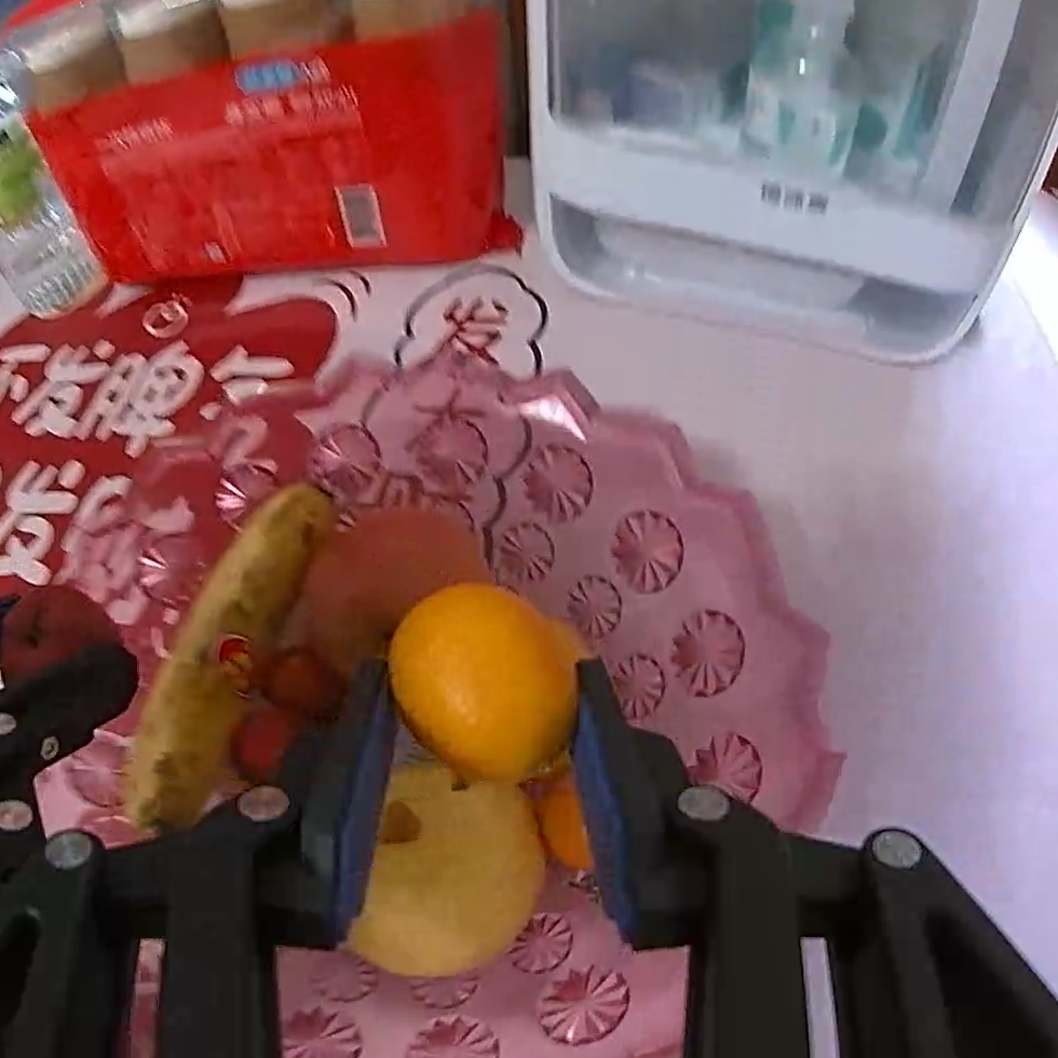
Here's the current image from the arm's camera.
- If a robot wrongly reported which side of the yellow pear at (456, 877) the banana is on, what did it report, right or left?
- Right.
- In the camera image, which way does the gripper travel when it goes straight from the yellow pear over to the small red fruit at (263, 735): left or right?
- Left.
- Which side of the banana is the midpoint between the banana and the orange at (479, 672), left or right?
- Right.
- Which sits closer to the frame's right border: the small red fruit at (263, 735) or the orange at (479, 672)?
- The orange.
- With depth measured from the camera, does `depth(the orange at (479, 672)) > depth(the small red fruit at (263, 735))` hold?
- No.
- To stretch a string straight from the camera to one object, which needs the shorter string, the banana or the orange at (479, 672)?
- The orange.
